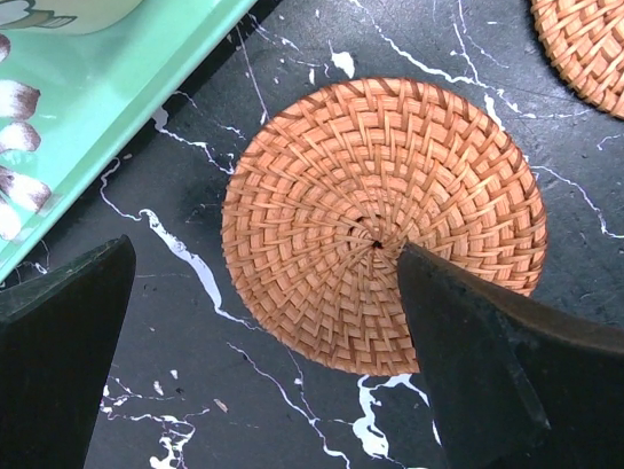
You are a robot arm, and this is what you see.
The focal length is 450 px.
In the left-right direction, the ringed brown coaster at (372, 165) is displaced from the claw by 3.3 centimetres right.
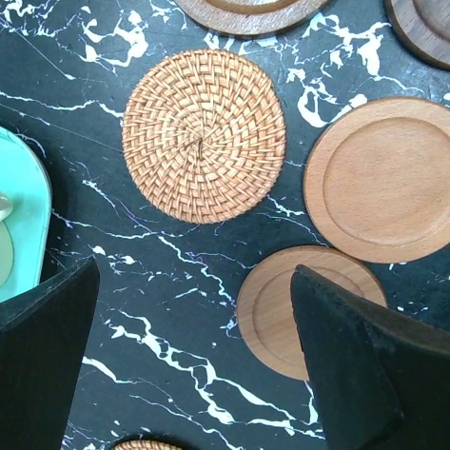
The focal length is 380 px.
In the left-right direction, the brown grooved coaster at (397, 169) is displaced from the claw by 10.8 centimetres right.
